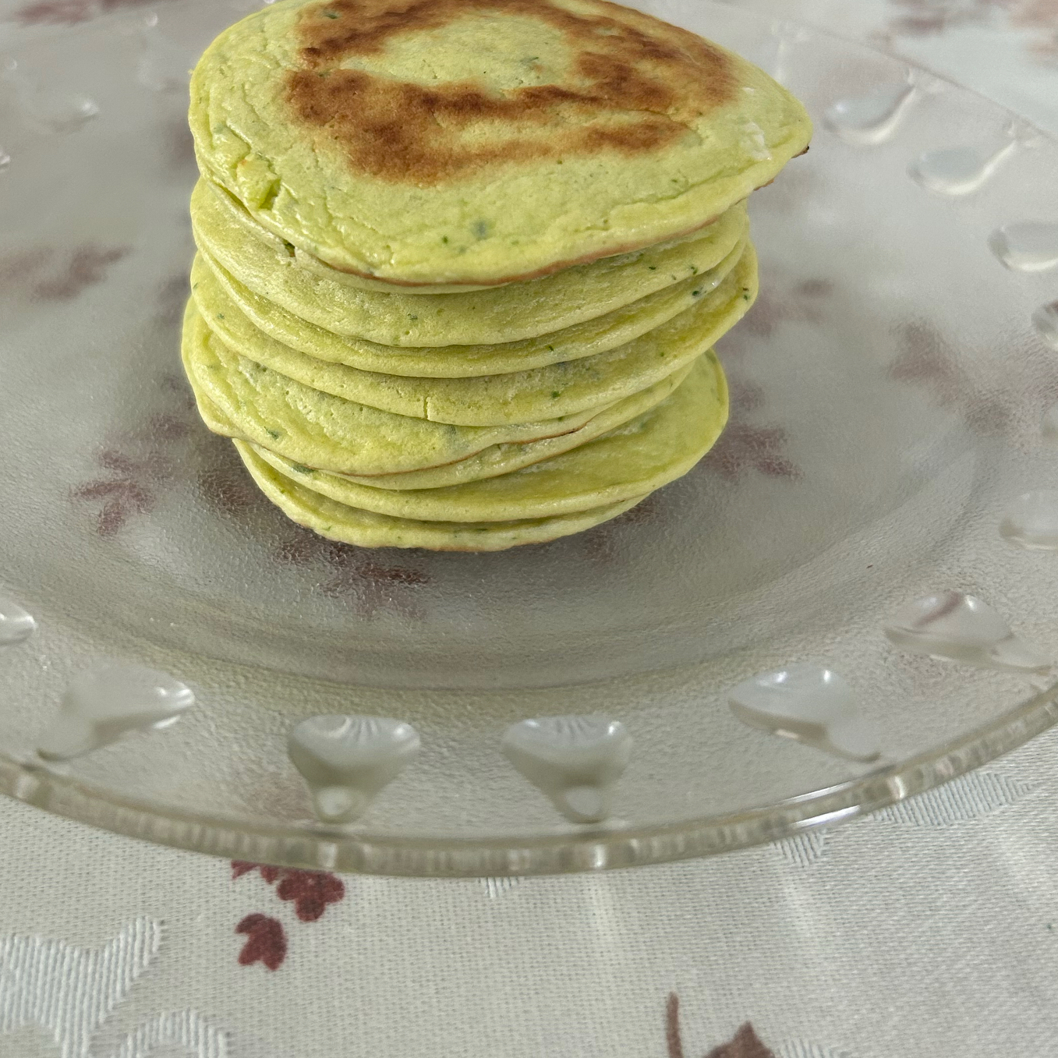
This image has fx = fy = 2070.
How far does the camera sit from the stack of pancake located at (469, 254)? Answer: 12.4 in
Can you measure the stack of pancake located at (469, 254) to the pancake located at (477, 128)? Answer: 1.1 in
